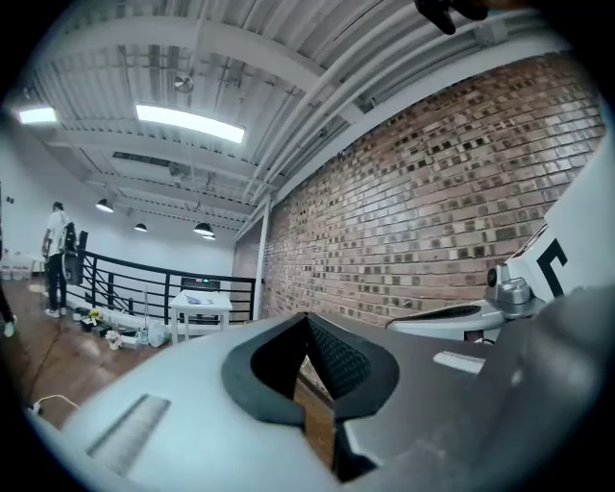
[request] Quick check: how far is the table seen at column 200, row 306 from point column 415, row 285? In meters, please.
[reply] ~1.688 meters
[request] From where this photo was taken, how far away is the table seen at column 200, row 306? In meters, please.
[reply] Around 1.128 meters.
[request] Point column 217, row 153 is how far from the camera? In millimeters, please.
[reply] Close to 2006 millimeters.
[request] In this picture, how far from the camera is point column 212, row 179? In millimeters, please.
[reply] I'd estimate 2610 millimeters.
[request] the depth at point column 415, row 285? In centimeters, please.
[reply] 64.0 centimeters, roughly.
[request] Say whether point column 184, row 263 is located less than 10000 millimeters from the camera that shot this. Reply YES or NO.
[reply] YES
